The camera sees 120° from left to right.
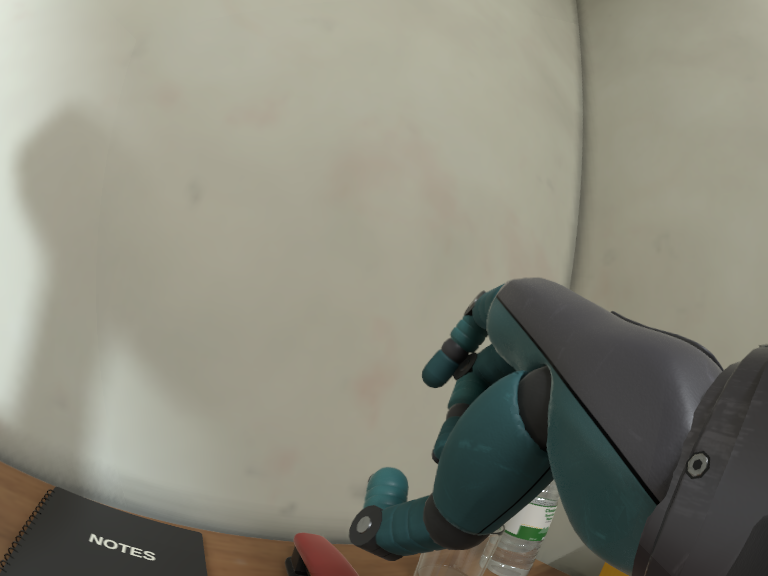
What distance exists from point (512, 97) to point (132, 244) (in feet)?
2.108

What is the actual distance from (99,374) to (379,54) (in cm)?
51.0

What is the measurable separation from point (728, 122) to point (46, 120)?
998 mm

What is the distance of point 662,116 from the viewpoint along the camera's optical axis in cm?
54.6

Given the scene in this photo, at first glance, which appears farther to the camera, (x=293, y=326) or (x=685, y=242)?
(x=685, y=242)

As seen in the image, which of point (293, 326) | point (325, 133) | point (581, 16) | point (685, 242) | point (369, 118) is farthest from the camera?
point (581, 16)

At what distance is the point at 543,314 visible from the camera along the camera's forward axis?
9.1 cm

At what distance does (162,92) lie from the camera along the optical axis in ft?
0.969

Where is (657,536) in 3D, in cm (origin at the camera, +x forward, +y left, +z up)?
(3.4, -3.9, -3.6)

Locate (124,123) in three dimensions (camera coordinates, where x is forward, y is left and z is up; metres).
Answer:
(0.276, 0.259, 0.164)

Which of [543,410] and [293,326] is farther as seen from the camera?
[293,326]

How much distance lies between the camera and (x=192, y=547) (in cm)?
23.3

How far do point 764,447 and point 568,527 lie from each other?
0.616m

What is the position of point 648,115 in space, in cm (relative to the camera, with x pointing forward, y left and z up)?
(57.8, -56.4, 36.8)

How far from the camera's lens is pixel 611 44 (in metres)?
0.710

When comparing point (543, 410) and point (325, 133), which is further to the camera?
point (325, 133)

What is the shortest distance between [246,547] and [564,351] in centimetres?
37.3

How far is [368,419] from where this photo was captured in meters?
0.408

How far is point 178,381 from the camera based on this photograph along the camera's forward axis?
0.303 metres

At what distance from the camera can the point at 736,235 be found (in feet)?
1.245

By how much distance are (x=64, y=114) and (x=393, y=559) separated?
1.454ft

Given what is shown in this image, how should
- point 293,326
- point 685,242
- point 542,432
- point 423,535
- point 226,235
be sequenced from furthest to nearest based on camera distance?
1. point 685,242
2. point 293,326
3. point 226,235
4. point 423,535
5. point 542,432

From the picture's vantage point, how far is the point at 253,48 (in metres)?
0.346
